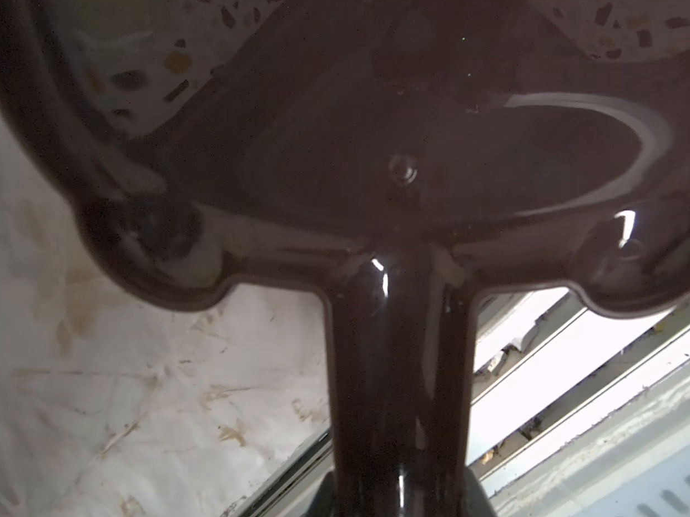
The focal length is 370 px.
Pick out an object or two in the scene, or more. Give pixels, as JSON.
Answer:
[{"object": "dark brown dustpan", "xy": [388, 104]}]

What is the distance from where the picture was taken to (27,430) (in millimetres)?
186

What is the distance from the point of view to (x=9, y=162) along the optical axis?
139 millimetres

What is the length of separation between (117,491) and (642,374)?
23.6cm

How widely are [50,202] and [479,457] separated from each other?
180mm

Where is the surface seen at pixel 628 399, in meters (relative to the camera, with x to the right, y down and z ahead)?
(0.105, 0.049, 0.122)

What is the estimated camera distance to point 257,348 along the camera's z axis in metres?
0.146

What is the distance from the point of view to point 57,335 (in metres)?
0.162

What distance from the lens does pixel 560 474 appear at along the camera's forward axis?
0.444 ft

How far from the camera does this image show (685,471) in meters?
0.124

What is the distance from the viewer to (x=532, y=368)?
126 millimetres

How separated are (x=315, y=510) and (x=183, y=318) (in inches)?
3.88

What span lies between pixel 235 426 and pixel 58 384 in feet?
0.249

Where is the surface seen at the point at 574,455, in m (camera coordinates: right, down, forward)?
(0.090, 0.072, 0.131)

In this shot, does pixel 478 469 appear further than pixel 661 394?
Yes

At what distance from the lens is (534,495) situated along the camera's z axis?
0.141 m

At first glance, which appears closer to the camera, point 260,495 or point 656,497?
point 656,497
